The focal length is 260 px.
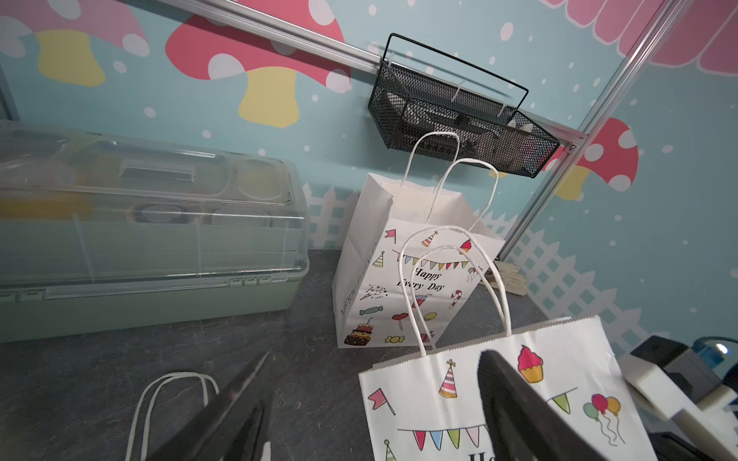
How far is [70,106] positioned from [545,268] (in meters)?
1.16

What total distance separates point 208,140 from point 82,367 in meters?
0.36

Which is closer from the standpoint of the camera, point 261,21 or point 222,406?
point 222,406

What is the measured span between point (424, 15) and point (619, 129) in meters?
0.61

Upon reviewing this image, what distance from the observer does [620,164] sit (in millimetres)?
683

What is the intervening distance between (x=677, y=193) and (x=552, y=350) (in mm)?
689

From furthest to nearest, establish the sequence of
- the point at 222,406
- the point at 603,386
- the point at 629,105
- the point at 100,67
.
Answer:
1. the point at 629,105
2. the point at 100,67
3. the point at 603,386
4. the point at 222,406

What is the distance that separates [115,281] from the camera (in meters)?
0.33

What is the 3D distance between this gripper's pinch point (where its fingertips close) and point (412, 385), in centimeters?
14.0

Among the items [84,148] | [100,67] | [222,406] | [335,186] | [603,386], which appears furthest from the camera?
[335,186]

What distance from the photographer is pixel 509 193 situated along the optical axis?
81.6 centimetres

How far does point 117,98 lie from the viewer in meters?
0.41

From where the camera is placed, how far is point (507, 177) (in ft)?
2.55

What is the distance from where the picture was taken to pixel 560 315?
0.79 meters

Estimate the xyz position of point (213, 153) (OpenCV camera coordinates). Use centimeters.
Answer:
(-27.1, -11.1, 43.8)

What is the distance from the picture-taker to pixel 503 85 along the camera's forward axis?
58.5 cm

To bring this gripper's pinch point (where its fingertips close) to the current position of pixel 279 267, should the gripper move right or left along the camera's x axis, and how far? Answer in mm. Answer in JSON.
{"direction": "left", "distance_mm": 149}

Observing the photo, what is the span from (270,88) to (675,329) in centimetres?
98.2

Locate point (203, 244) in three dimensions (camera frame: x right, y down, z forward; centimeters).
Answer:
(-23.0, 2.7, 35.0)

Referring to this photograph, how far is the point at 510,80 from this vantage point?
1.815 feet

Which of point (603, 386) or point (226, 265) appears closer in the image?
point (603, 386)

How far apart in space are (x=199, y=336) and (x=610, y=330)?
3.113ft

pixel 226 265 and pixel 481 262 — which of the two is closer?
pixel 226 265

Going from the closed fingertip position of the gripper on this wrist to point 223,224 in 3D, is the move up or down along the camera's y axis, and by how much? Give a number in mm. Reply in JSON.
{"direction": "up", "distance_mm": 49}

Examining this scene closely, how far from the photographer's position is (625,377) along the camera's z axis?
0.20 m

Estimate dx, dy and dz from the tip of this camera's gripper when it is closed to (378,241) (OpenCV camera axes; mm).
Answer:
(9, -27, 264)

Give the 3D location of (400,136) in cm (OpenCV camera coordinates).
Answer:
(4.4, -12.9, 40.8)
